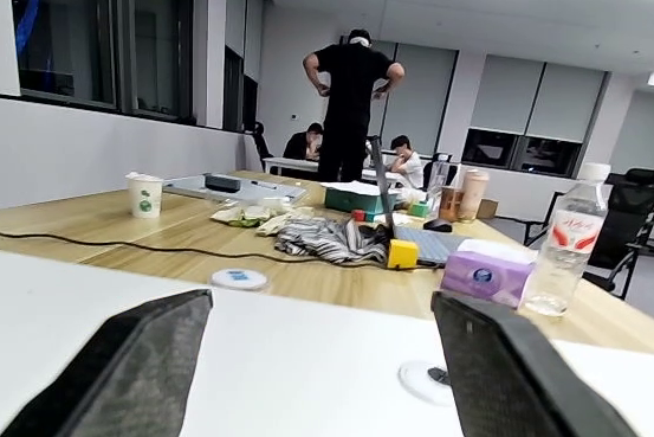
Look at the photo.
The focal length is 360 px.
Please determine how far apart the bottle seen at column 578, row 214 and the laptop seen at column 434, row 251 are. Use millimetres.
Looks like 290 mm.
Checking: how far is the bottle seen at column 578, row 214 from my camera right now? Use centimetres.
Depth: 49.3 cm.
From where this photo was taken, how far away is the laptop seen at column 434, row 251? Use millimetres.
I'd estimate 759 mm.
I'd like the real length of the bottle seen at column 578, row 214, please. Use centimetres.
Roughly 22.4 cm.
